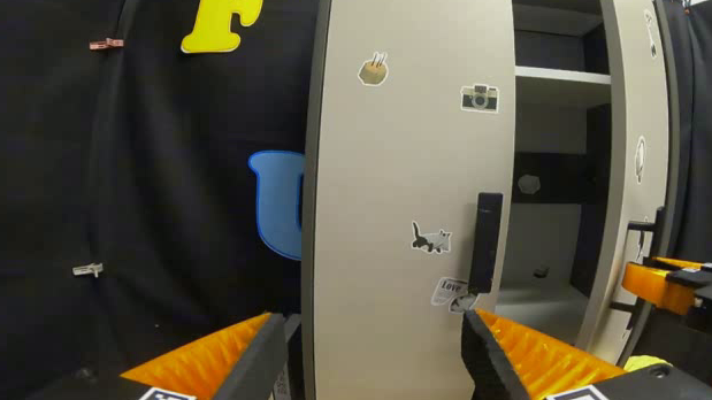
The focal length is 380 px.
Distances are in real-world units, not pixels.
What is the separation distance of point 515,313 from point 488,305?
200 mm

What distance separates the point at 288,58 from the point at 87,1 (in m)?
0.64

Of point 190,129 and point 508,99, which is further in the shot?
point 190,129

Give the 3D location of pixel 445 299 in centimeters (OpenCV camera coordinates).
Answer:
(12.7, 16.7, 50.7)

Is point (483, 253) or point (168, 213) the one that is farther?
point (168, 213)

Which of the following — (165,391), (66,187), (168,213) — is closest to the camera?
(165,391)

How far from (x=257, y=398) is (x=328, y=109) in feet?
1.43

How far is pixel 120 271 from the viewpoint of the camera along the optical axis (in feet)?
3.12

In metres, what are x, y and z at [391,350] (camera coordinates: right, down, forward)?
(0.053, 0.273, 0.538)

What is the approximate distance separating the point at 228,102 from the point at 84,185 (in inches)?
20.16

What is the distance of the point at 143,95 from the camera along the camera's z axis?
889mm

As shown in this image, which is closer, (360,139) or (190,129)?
(360,139)

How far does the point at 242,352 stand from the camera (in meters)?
0.12

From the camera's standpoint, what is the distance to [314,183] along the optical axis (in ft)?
1.67

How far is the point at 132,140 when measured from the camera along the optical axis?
0.92 metres

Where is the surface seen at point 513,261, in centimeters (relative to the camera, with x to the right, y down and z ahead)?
(36.8, 17.7, 80.9)

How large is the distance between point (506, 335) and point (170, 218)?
1.02 metres

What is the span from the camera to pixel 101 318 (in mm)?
901

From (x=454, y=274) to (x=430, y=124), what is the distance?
239 mm

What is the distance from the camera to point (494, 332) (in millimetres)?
135

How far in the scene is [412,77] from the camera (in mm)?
464

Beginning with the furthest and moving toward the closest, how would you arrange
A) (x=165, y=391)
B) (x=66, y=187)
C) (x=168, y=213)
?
(x=168, y=213)
(x=66, y=187)
(x=165, y=391)

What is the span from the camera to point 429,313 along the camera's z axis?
515 millimetres
